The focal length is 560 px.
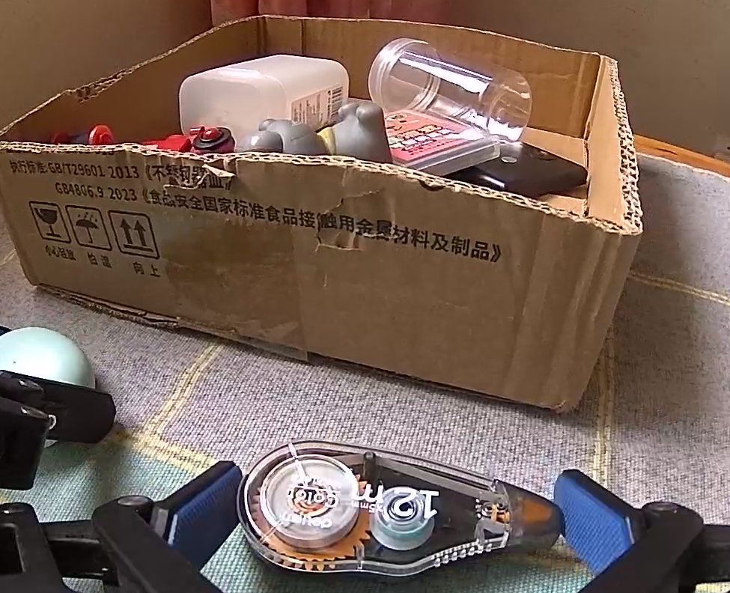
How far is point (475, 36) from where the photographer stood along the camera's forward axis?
0.335m

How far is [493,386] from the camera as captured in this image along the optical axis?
0.179 metres

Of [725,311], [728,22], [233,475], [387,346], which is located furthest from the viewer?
[728,22]

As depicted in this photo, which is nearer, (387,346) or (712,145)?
(387,346)

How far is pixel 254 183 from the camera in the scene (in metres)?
0.160

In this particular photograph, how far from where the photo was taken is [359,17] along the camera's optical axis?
65.2cm

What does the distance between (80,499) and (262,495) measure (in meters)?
0.075

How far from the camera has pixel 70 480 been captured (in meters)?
0.162

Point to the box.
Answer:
[344,279]

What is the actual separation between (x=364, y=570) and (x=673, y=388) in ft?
0.466

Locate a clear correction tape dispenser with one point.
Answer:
(344, 519)

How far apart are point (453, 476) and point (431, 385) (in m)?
0.064

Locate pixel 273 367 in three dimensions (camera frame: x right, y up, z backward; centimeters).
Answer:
(-3.4, -2.6, -20.3)

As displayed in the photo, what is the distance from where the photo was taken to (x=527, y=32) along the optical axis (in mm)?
1061

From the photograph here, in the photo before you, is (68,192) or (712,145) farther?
(712,145)

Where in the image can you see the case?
(44, 355)

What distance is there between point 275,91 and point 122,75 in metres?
0.086

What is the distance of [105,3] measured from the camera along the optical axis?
0.452 m

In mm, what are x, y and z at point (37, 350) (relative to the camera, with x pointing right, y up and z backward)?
(-115, -16, -170)

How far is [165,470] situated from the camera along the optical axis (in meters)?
0.168
